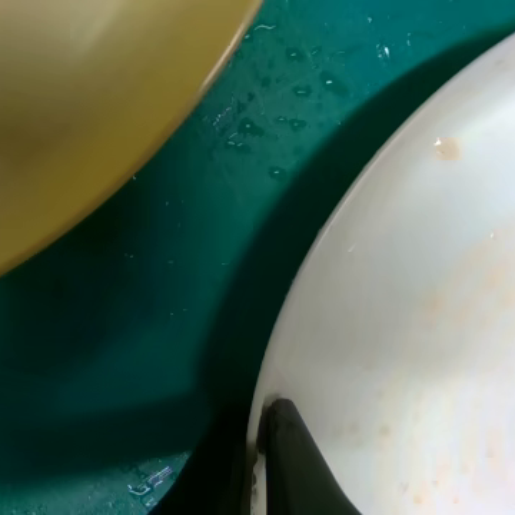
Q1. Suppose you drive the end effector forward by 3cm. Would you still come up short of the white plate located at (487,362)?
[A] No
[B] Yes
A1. A

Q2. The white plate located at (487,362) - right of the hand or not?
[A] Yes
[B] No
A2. A

